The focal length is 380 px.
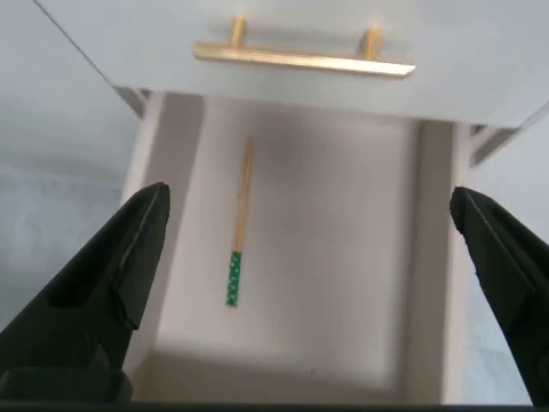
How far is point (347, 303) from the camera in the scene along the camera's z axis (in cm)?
48.7

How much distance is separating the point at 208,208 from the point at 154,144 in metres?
0.145

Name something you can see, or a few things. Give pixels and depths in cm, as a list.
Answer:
- pulled-out drawer (434, 229): 41.0 cm

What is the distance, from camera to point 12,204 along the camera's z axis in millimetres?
945

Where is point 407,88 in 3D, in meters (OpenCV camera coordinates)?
(0.093, -0.082, 0.256)

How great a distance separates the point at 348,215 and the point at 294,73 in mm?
288

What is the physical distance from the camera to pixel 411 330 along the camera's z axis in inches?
17.78

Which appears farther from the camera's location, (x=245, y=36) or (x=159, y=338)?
(x=159, y=338)

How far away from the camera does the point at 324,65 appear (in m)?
0.232

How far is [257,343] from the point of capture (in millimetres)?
484

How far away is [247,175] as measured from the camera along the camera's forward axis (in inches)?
20.76

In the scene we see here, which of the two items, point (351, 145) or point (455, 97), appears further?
point (351, 145)

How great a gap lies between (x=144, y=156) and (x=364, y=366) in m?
0.364

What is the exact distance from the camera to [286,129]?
527 millimetres

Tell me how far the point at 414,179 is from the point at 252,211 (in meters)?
0.231

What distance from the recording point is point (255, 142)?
53.1 centimetres

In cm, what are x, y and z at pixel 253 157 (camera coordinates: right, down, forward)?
(-2.9, -6.9, 53.0)

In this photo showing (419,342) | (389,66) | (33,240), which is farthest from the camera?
(33,240)
